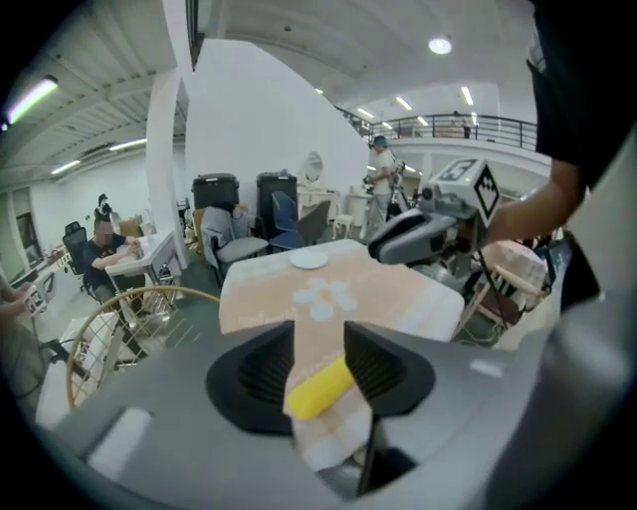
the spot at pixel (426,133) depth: 3.957 m
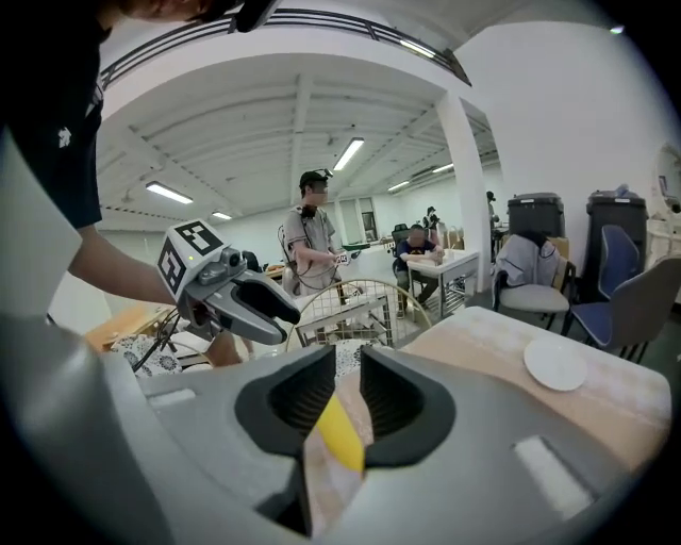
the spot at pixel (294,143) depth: 2.029 m
